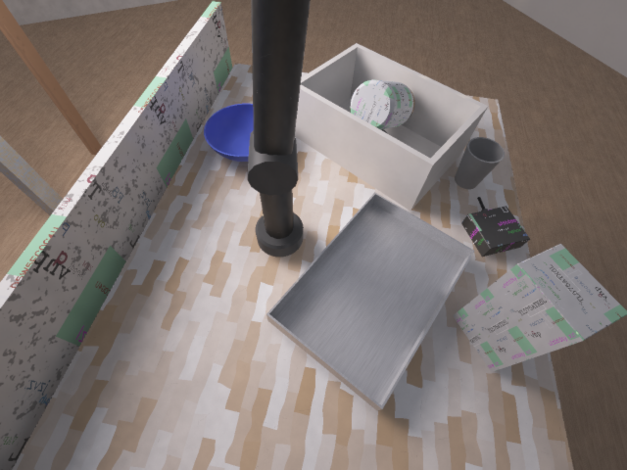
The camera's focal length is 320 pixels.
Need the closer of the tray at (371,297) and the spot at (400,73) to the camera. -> the tray at (371,297)
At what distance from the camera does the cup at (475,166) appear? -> 0.582m
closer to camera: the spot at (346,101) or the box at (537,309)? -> the box at (537,309)
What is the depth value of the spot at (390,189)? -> 0.604m
